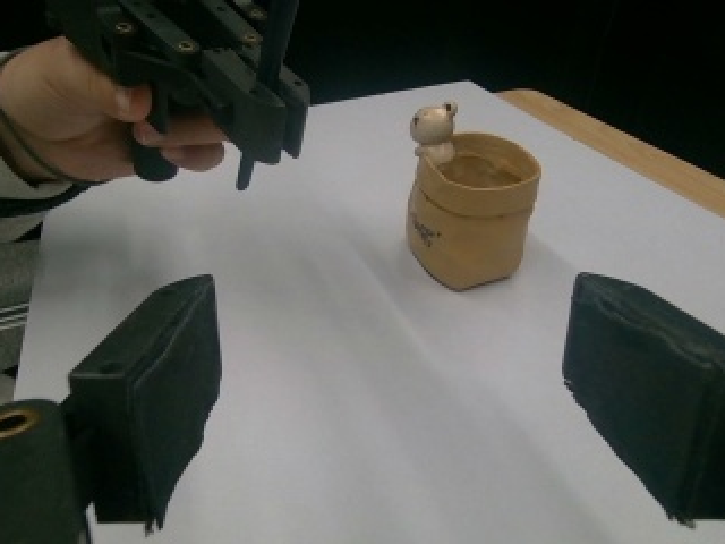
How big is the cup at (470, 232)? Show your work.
Actual span ~ 10.6 cm
Edges: (468, 289), (476, 131)
Span in the image = sqrt((476 - 468)**2 + (289 - 131)**2) = 158 px
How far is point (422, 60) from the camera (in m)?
1.120
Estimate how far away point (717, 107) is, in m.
1.271
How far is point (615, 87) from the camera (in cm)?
135.8
